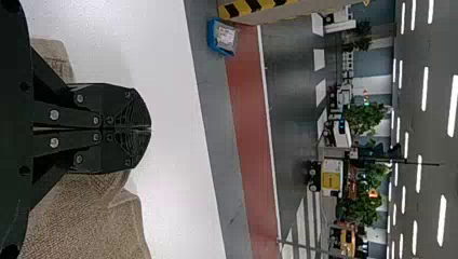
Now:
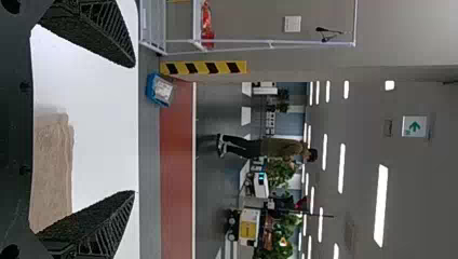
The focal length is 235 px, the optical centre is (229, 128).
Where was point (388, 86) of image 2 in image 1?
out of view
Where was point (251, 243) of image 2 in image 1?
[334, 193]
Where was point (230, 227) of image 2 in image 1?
[311, 178]
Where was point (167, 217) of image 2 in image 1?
[247, 170]
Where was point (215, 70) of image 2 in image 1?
[281, 1]
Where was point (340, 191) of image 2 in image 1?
[451, 134]
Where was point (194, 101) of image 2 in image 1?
[261, 48]
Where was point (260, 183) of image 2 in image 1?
[341, 132]
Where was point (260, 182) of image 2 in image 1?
[341, 131]
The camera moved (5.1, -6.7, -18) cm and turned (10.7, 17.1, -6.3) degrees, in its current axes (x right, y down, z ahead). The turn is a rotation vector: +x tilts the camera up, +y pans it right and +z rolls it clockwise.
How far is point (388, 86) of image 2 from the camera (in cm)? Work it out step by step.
In image 1: out of view, so can't triangulate
Depth ≈ 348.7 cm
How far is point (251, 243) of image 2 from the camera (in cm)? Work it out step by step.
In image 1: (334, 193)
Lens distortion: small
Corrected for the turn = (334, 193) rotated by (-10.7, -17.1, 6.3) degrees = (252, 244)
Disparity in x = 252 − 251 = 1 px, too small to triangulate
Depth ≈ 519.0 cm
